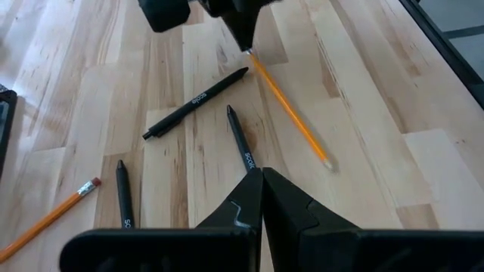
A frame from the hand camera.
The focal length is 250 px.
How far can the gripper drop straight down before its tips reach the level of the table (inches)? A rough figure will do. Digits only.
5

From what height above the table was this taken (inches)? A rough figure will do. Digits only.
9

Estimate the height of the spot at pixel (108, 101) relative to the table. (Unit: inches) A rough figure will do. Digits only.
0

